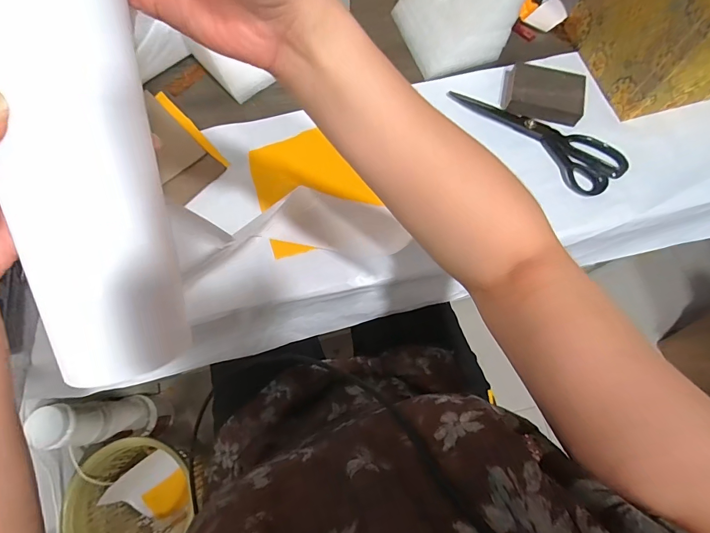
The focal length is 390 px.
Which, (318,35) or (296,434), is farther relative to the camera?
(296,434)

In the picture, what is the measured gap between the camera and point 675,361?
1102 mm

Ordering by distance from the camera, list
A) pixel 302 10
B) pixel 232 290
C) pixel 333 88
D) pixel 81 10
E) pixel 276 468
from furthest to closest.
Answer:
pixel 232 290
pixel 276 468
pixel 333 88
pixel 302 10
pixel 81 10

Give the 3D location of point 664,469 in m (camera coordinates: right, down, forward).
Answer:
(0.136, 0.089, 0.169)

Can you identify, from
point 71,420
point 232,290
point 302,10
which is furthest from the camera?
point 71,420

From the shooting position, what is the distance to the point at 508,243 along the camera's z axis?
0.266 meters

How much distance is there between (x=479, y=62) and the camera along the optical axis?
0.556 meters

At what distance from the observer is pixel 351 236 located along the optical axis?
47.2cm

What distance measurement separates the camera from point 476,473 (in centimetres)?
21.1

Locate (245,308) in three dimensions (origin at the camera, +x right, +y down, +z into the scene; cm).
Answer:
(-12.8, 4.8, 44.9)

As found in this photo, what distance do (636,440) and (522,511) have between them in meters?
0.063

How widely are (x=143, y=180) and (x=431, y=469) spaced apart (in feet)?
0.727

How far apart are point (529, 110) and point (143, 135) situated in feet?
1.668

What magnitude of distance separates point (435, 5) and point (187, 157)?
0.401m

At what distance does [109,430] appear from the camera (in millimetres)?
813

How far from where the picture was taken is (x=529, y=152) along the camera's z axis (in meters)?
0.527

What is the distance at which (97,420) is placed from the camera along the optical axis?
2.598 feet

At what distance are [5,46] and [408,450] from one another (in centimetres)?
27.9

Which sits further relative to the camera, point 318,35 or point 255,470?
point 255,470

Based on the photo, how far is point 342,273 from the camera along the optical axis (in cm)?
46.3

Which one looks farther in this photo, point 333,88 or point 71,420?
point 71,420

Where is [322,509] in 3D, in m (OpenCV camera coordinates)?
(-0.020, 0.144, 0.228)

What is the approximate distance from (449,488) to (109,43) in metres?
0.267
